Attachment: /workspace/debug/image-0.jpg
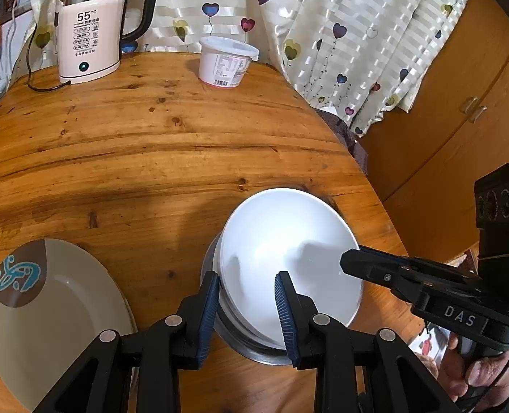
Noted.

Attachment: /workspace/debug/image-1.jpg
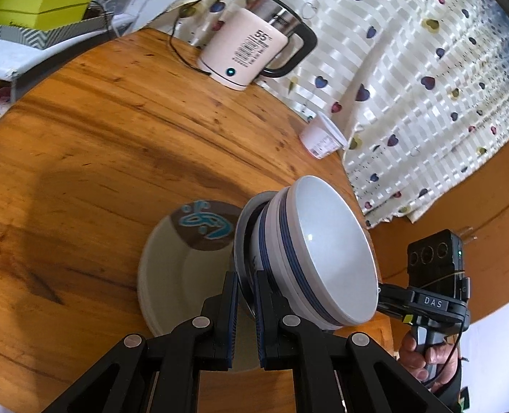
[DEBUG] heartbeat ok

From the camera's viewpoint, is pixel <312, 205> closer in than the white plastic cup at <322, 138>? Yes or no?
Yes

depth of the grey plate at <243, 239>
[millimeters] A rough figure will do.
Maybe 139 mm.

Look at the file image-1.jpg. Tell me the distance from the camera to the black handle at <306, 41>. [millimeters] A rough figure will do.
It's roughly 427 mm from the lens.

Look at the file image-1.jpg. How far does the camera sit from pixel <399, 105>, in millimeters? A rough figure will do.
Somewhere near 629 mm.

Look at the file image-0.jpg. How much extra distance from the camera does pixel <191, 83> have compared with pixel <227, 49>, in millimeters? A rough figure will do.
Estimated 55 mm.

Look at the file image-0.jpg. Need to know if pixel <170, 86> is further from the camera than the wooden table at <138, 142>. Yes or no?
Yes

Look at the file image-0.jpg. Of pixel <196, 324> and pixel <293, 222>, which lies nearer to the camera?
Pixel <196, 324> is closer.

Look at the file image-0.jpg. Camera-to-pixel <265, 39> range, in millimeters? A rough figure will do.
525 mm.

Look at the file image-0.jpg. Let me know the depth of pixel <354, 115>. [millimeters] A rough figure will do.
Estimated at 890 mm.

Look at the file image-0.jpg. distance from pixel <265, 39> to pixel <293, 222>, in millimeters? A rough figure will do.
roughly 620 mm

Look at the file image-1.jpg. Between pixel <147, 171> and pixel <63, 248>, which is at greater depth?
I think pixel <147, 171>.

